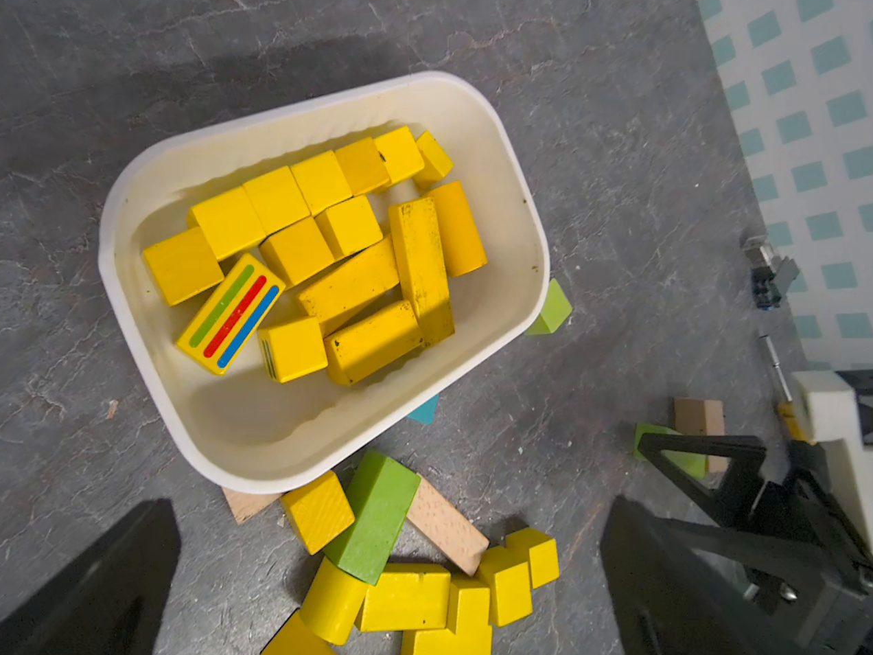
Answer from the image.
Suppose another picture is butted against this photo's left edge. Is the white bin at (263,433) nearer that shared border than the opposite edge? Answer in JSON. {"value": "yes"}
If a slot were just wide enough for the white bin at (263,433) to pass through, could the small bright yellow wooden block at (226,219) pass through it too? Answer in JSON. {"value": "yes"}
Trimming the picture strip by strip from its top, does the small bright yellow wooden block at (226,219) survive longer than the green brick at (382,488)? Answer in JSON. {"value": "no"}
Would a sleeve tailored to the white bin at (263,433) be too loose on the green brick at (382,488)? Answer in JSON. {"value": "yes"}
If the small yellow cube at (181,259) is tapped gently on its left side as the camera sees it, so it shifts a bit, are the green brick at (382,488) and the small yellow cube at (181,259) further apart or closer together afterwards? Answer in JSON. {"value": "closer together"}
